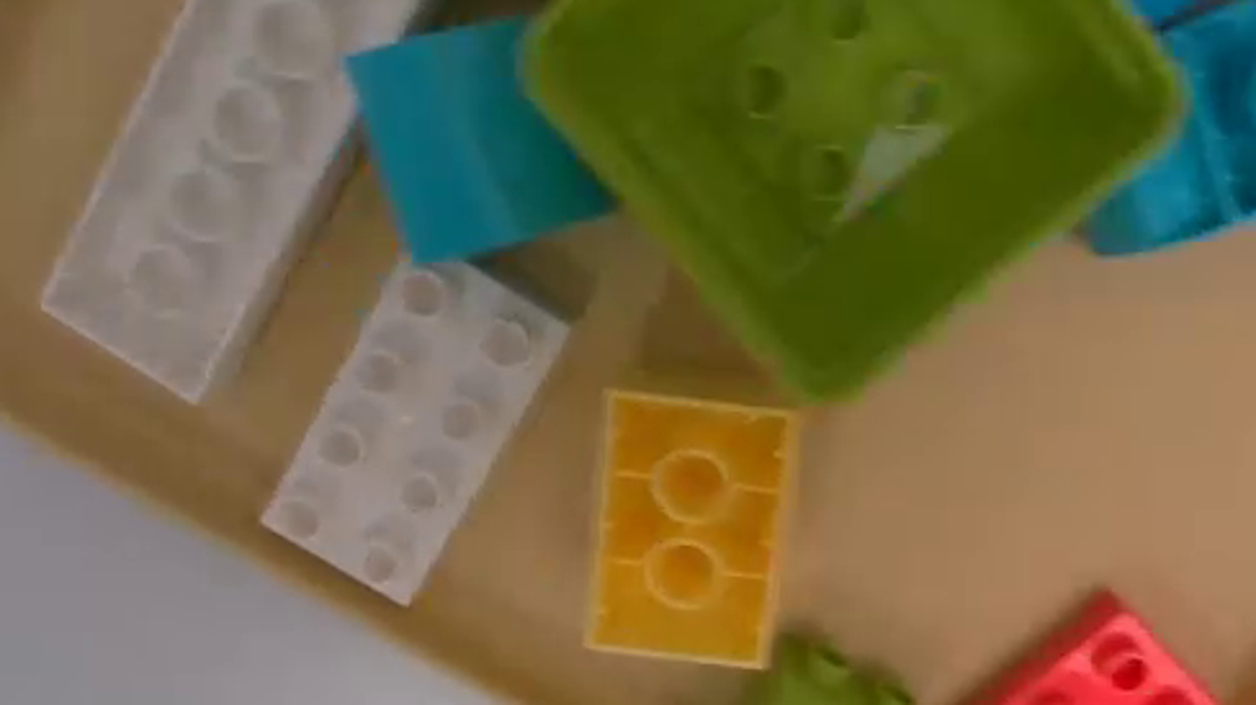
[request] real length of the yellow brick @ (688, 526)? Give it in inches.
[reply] 1.8 in
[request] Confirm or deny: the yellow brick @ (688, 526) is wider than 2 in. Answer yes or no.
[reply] no
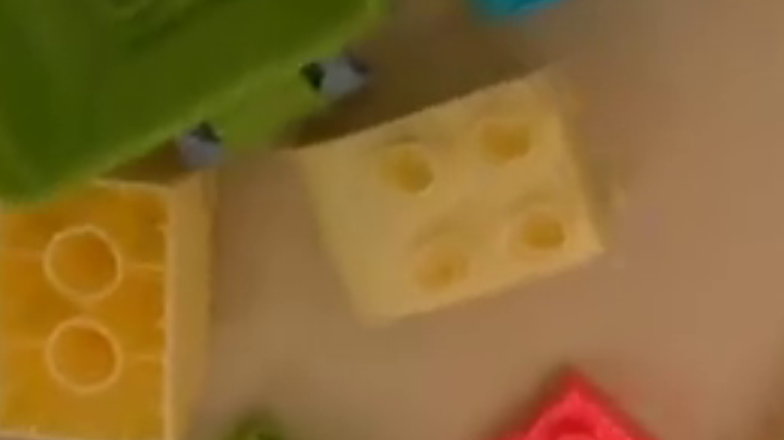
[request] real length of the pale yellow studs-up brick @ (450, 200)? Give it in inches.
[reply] 1.8 in
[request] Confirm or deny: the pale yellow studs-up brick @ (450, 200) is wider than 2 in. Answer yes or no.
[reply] no
